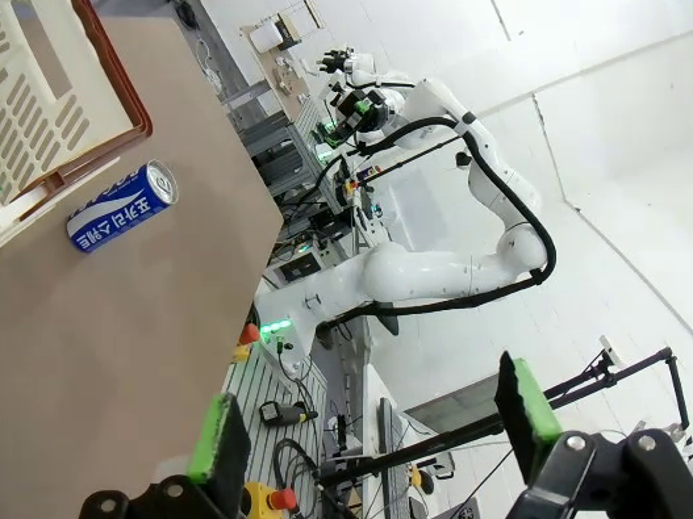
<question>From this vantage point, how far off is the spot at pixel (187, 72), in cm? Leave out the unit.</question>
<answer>98.6</answer>
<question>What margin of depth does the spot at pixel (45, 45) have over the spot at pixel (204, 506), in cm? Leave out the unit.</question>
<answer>43.3</answer>
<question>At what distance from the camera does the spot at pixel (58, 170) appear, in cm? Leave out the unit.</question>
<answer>22.6</answer>
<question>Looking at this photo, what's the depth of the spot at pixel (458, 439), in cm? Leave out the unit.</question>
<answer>82.4</answer>
